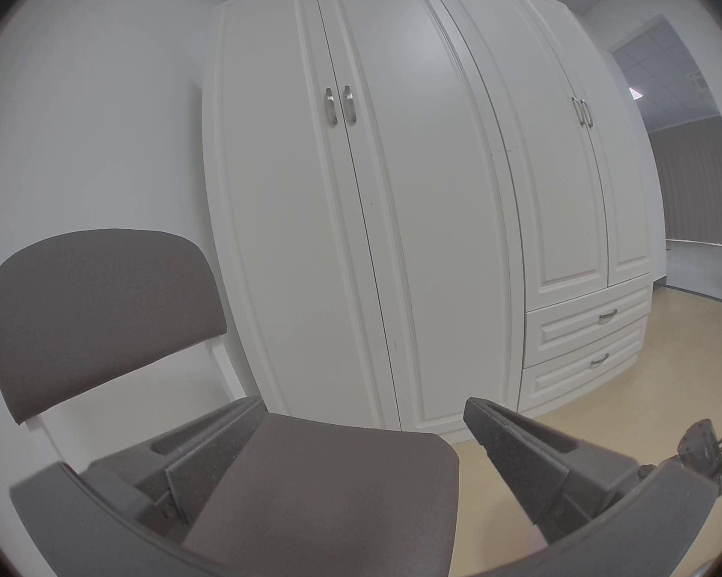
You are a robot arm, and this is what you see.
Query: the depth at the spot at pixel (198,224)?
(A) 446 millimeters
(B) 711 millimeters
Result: (B) 711 millimeters
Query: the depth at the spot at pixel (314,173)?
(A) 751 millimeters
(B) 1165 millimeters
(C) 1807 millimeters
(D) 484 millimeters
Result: (D) 484 millimeters
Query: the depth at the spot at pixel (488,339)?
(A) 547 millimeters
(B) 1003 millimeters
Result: (A) 547 millimeters
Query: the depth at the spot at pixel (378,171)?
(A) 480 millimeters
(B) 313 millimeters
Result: (A) 480 millimeters
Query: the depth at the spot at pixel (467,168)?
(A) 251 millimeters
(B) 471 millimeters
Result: (B) 471 millimeters
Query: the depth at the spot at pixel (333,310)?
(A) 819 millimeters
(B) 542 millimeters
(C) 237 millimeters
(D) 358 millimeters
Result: (B) 542 millimeters
